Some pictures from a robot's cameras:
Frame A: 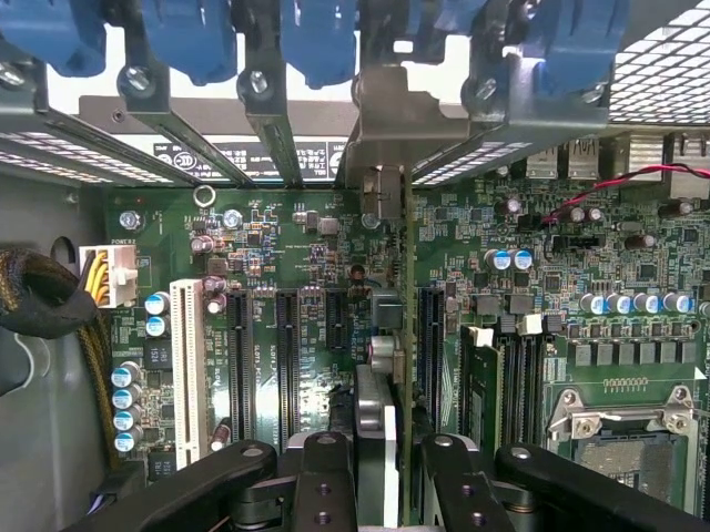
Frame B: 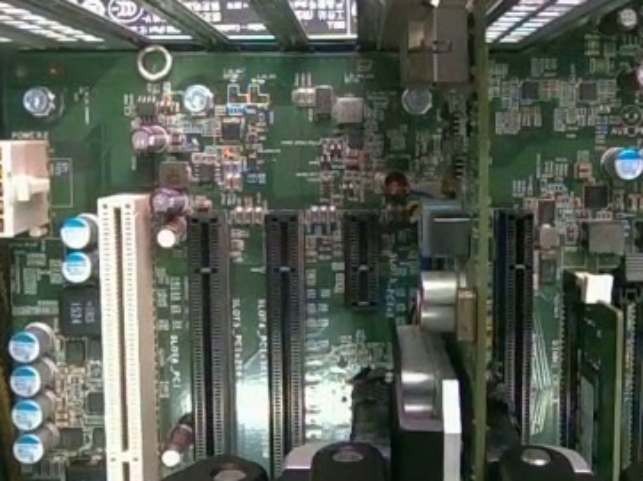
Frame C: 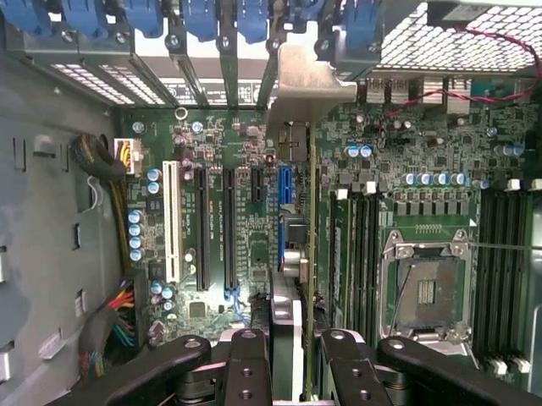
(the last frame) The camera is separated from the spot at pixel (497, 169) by 26.6 centimeters.
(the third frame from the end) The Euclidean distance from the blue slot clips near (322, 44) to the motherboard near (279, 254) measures 12.6 centimeters.
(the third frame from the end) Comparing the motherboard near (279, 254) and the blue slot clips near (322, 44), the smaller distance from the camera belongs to the blue slot clips.
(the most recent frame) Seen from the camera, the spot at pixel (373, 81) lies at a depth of 23.2 centimeters.
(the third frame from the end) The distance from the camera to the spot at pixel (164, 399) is 18.6 centimeters.
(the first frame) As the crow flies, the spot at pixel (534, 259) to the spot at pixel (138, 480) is 19.4 centimeters.
